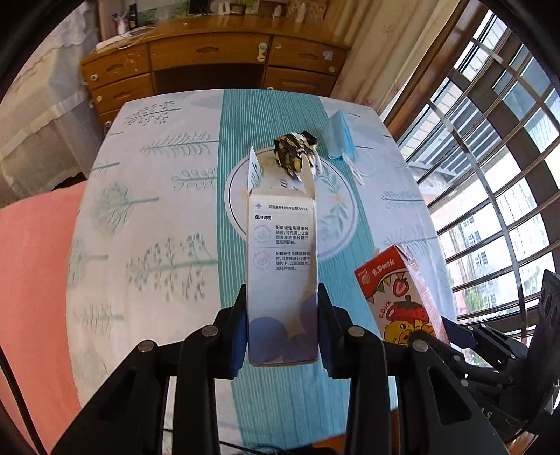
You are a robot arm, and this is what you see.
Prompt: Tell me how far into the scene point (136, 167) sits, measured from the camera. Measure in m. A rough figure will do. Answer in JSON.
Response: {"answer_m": 0.28}

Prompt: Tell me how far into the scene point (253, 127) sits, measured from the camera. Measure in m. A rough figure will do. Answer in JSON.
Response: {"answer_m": 0.35}

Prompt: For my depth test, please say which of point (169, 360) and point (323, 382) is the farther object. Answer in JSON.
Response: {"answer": "point (323, 382)"}

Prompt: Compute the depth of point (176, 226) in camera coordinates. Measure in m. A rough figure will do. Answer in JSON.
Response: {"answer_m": 0.26}

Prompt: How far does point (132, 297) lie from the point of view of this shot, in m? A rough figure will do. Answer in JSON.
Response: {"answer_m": 0.21}

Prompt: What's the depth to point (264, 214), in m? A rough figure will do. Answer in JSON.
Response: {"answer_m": 0.10}

